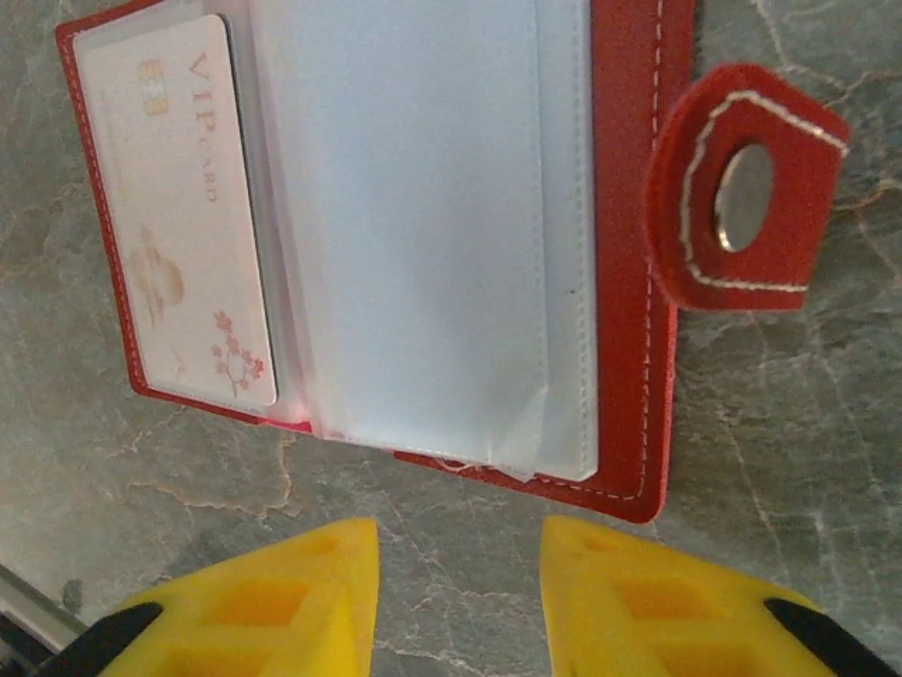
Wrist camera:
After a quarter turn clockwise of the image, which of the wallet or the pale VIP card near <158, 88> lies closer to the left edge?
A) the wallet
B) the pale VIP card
A
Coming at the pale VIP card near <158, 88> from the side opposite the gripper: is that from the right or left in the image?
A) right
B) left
B
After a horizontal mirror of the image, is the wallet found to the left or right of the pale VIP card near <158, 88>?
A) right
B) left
B
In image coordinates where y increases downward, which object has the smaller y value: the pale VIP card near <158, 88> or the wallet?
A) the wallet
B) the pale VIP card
B
